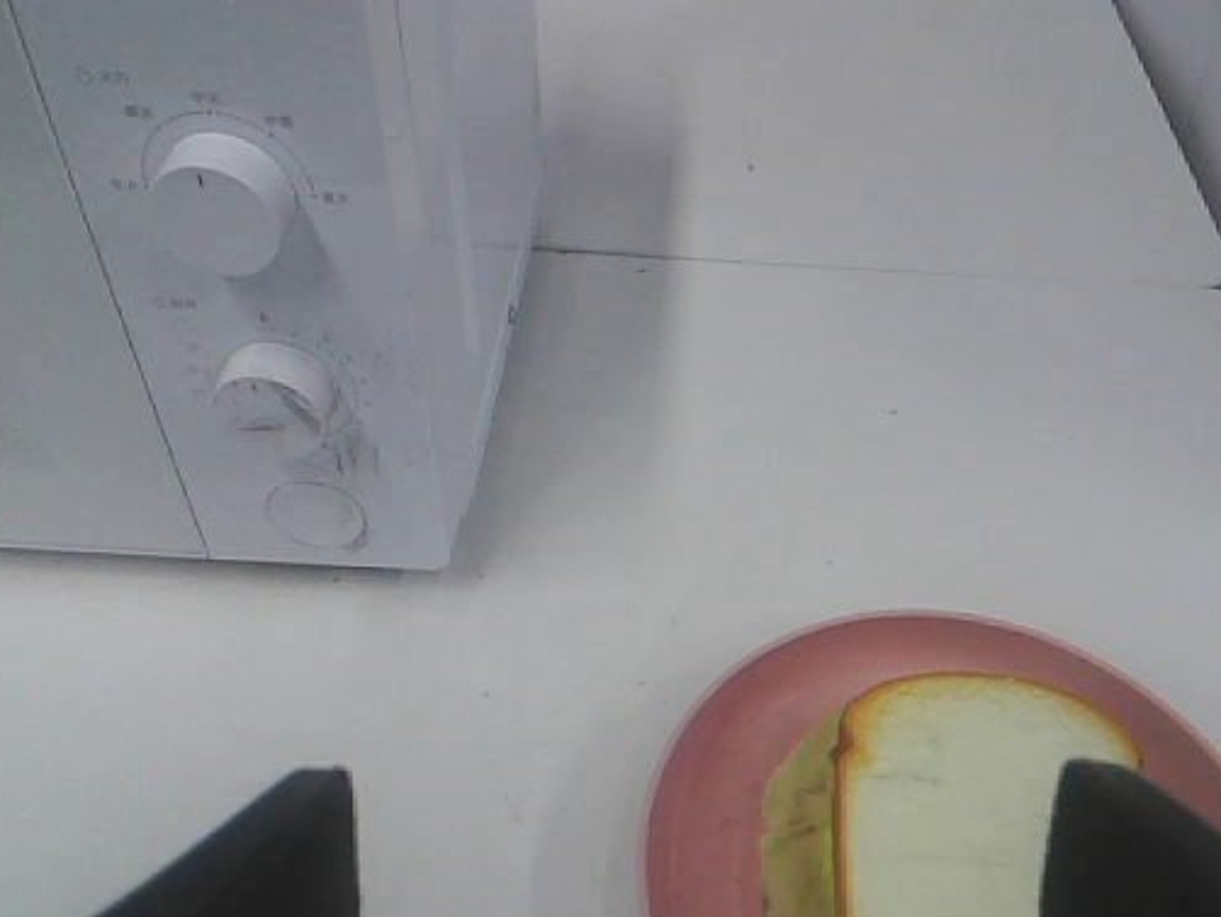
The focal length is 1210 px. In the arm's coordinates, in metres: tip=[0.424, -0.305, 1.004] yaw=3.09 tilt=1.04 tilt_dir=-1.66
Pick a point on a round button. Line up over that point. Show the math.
Round button: pixel (224, 200)
Where the gripper would land: below the image
Error right in the image ≈ -0.121 m
Error up in the image ≈ 0.234 m
Image right, in the arm's axes = (cos(yaw), sin(yaw)) = (cos(3.09), sin(3.09)) = (-0.999, 0.052)
Image up, in the arm's axes = (-sin(yaw), cos(yaw)) = (-0.052, -0.999)
Move = error right · image right + error up · image up = -0.121 · (-0.999, 0.052) + 0.234 · (-0.052, -0.999) = (0.109, -0.240) m
Target = tip + move = (0.424, -0.305) + (0.109, -0.240) = (0.533, -0.545) m
Distance to move = √(0.109² + (-0.240)²) = 0.264 m
Lined up already (within 0.02 m)? 0.264 ≥ 0.02, so no
